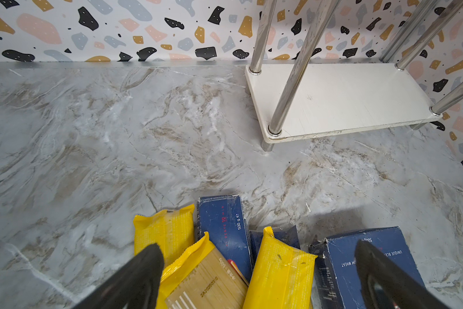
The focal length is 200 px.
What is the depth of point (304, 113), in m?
0.410
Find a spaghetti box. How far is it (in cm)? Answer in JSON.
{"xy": [339, 286], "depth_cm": 26.4}
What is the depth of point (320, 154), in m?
0.447
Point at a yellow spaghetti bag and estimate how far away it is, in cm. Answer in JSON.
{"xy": [279, 289], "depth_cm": 25.7}
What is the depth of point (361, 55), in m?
0.708
